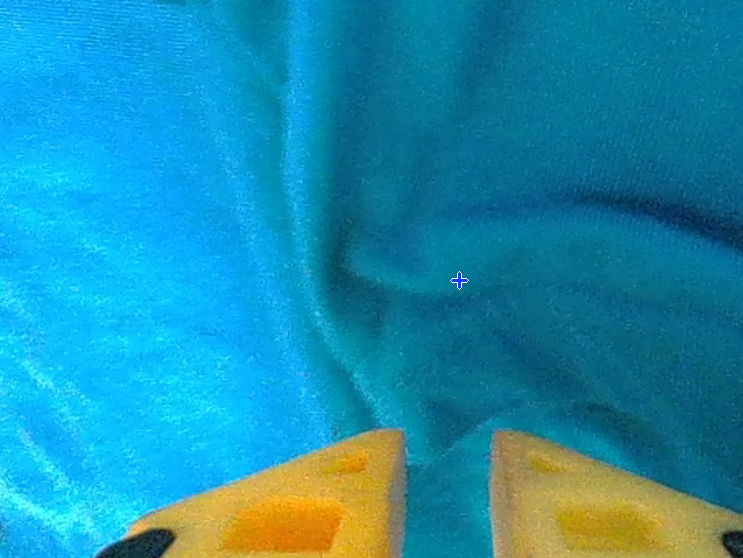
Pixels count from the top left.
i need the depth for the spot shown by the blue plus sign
It's about 3.8 inches away.
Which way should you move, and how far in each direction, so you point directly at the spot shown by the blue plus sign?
0.1 inches right and 0.9 inches up, roughly.
